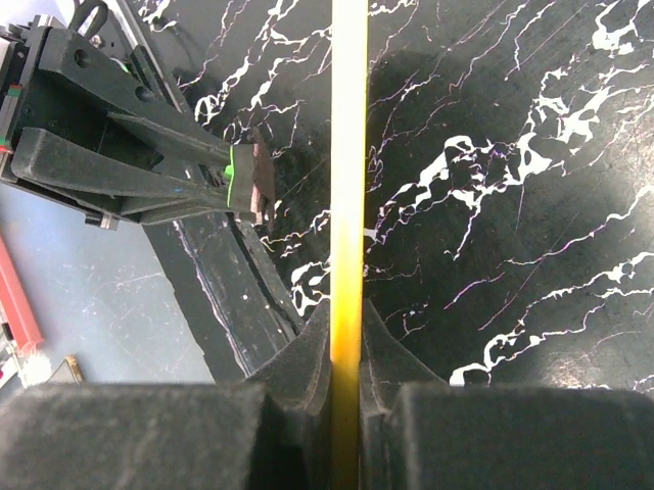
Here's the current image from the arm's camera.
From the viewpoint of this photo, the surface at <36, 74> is 204 millimetres away.
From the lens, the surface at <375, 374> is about 83 millimetres away.
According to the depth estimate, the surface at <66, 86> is 215 millimetres from the camera.
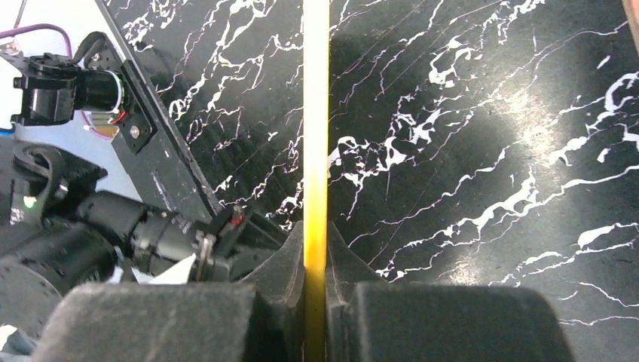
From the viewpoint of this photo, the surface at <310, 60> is 79 millimetres away.
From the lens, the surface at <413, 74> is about 306 millimetres away.
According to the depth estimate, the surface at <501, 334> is 31 millimetres from the camera.
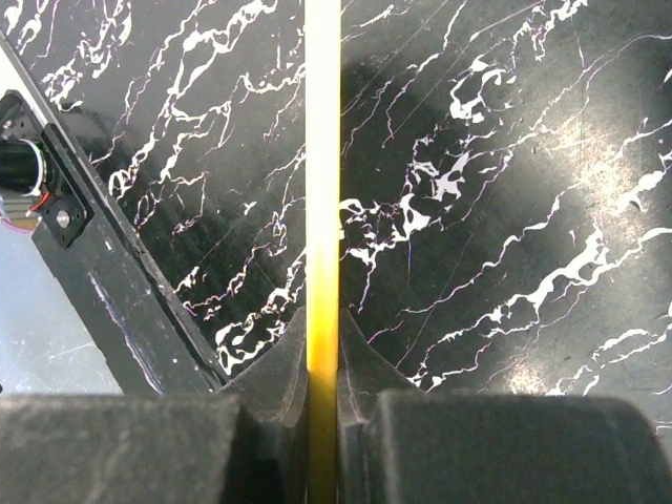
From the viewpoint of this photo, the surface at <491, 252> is 317 millimetres away.
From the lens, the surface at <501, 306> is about 319 millimetres away.
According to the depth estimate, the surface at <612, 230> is 284 millimetres from the camera.
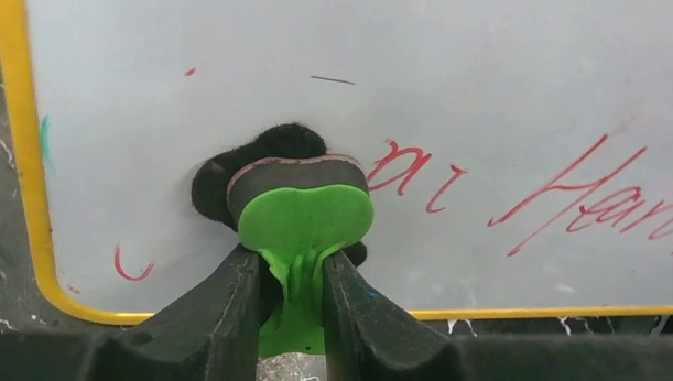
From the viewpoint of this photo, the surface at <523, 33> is 115 millimetres away.
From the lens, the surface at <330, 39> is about 106 millimetres away.
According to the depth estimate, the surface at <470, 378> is 35 millimetres from the camera.
